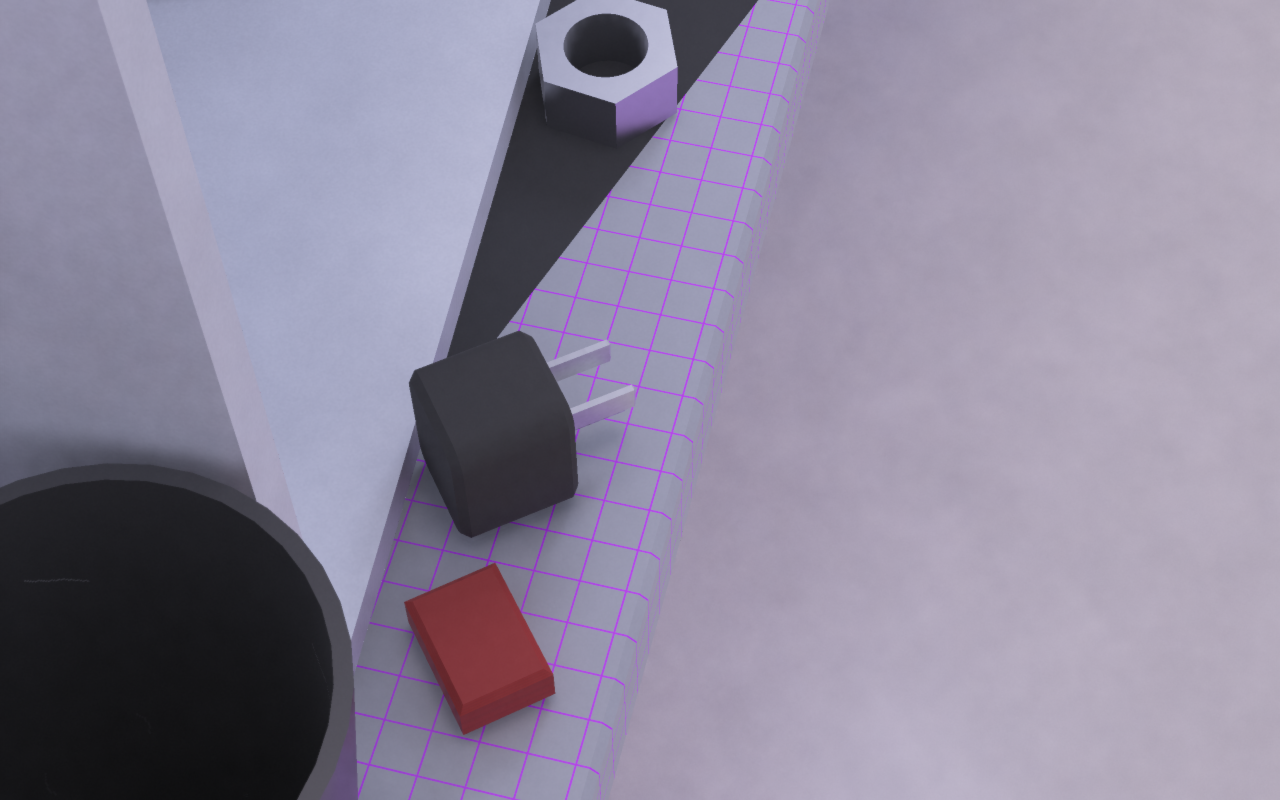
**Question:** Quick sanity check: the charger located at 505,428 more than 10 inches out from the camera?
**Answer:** yes

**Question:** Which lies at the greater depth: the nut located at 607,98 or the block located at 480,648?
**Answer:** the nut

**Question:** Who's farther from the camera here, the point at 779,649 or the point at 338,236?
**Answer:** the point at 779,649

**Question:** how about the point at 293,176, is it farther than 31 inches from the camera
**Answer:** no

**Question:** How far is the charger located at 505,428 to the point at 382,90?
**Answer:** 4.7 inches

